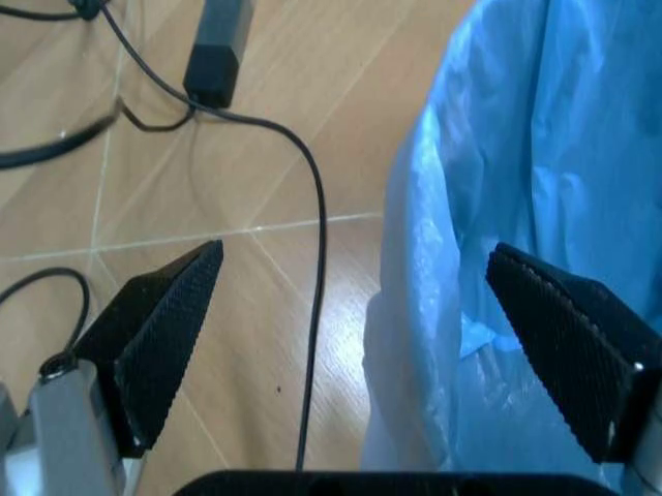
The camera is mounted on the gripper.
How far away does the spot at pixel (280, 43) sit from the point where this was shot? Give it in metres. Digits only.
0.434
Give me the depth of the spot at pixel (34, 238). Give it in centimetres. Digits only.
41.5
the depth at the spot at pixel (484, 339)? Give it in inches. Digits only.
11.9
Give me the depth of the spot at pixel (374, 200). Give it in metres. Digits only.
0.364
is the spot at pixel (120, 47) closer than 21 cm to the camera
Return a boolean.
False
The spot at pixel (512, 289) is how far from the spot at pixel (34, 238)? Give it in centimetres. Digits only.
52.9
